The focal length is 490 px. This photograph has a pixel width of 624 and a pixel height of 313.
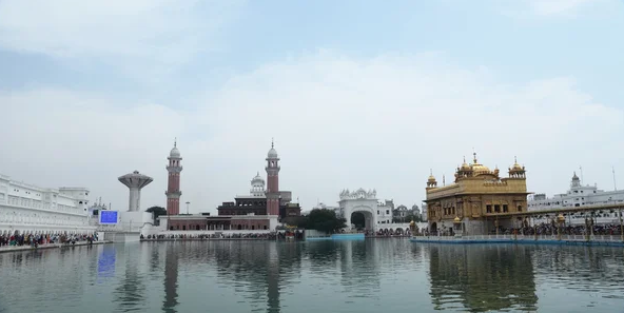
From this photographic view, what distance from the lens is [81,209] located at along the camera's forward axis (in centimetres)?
6824

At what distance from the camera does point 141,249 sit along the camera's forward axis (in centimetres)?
4425

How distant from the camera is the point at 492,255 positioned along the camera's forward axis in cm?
2762

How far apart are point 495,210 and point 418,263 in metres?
32.6

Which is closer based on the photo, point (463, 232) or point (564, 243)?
point (564, 243)

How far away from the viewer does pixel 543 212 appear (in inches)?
1702

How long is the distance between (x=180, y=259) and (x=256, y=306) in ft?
57.5

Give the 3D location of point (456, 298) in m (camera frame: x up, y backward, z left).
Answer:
(-3.76, -12.91, -3.83)

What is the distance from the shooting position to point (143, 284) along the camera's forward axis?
54.8 ft

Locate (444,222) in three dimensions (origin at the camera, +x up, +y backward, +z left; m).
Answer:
(-7.92, -58.25, -15.77)

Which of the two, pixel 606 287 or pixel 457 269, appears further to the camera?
pixel 457 269

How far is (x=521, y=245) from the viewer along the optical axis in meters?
39.6

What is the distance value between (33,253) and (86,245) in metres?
19.6

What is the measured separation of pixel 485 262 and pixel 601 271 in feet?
17.6

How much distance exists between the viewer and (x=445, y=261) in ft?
80.4

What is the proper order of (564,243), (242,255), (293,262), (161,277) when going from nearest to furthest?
(161,277), (293,262), (242,255), (564,243)

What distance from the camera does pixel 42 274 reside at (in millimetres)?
19211

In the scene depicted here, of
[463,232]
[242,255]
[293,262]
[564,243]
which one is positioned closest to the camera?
[293,262]

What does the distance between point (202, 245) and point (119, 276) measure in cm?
3695

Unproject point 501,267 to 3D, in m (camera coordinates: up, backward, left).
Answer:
(-4.64, -20.50, -7.94)

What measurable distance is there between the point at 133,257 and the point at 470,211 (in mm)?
35364

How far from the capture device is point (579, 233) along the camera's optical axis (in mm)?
41549

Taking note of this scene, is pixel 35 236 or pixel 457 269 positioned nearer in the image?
pixel 457 269
